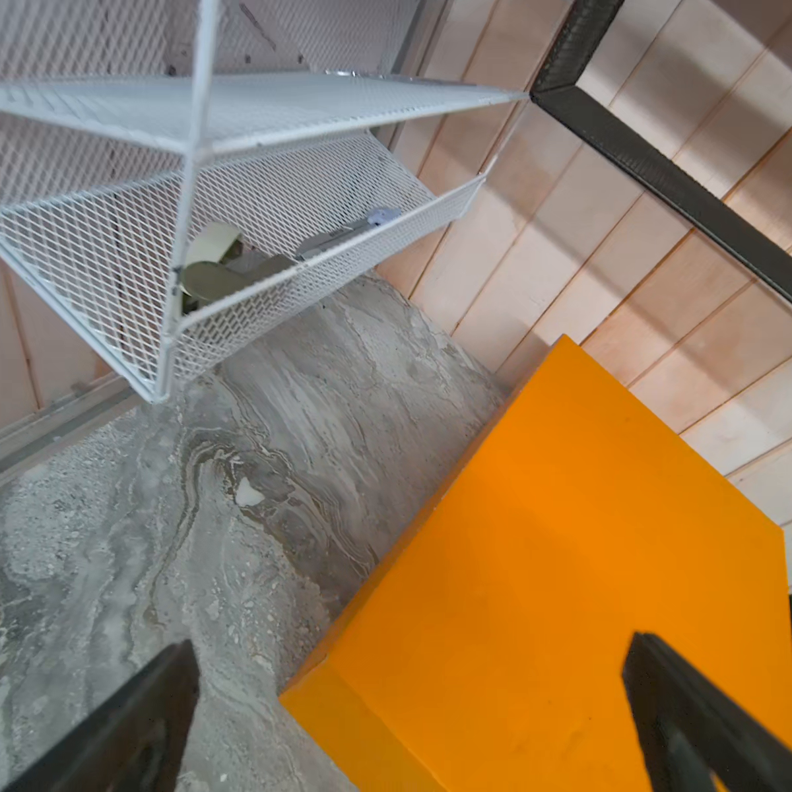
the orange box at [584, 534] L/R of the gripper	right
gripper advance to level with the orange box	14.7 cm
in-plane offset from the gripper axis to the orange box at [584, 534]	right by 10.5 cm, then down by 10.1 cm
